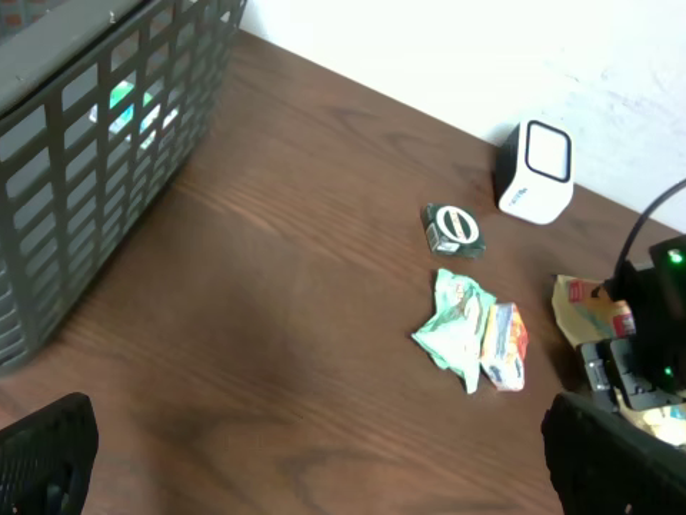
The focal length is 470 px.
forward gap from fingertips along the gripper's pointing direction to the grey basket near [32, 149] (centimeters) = 11.4
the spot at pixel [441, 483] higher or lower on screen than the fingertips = lower
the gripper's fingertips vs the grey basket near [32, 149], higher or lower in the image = lower
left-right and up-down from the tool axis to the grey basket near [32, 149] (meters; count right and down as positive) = [-0.114, -0.030]
